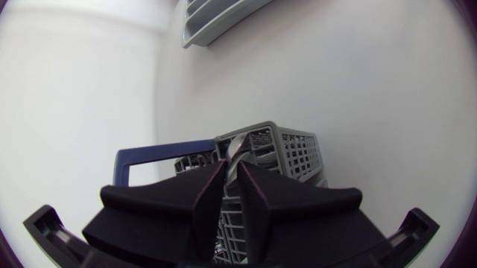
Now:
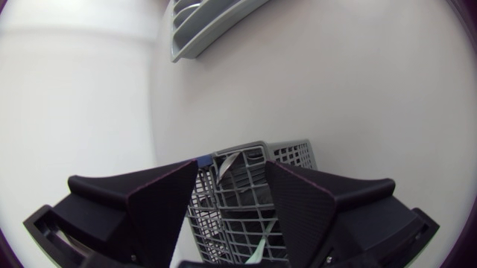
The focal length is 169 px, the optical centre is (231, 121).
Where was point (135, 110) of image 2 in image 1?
[138, 96]
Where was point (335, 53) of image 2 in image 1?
[347, 45]
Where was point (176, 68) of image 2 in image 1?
[186, 54]
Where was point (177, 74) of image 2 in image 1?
[186, 60]
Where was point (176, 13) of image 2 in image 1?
[190, 2]
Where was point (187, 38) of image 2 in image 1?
[199, 25]
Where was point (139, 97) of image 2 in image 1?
[143, 84]
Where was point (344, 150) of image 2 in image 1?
[355, 140]
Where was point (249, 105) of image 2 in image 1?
[258, 92]
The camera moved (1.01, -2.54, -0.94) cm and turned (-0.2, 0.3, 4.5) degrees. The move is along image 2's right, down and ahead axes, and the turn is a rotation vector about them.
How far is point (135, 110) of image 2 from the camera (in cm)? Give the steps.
In image 1: (138, 96)
Lens distortion: too large to triangulate
Depth by eye ≈ 57.1 cm
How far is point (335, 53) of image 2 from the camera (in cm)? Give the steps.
In image 1: (347, 45)
Lens distortion: too large to triangulate
Depth by eye ≈ 18.6 cm
